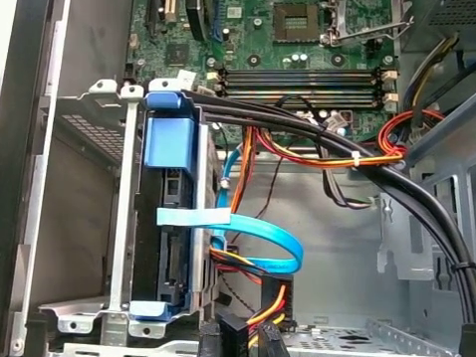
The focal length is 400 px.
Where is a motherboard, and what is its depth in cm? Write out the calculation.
Pixel: (267, 22)
Opposite edges: (133, 22), (393, 43)
Apparent span = √((393 − 133)² + (43 − 22)²) = 261 px
Real span ≈ 24.3 cm
Distance = focal length × real span / apparent span = 400 × 24.3 / 261 = 37.2 cm
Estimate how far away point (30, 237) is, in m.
0.189
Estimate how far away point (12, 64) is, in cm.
20.3
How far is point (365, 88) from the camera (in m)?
0.340
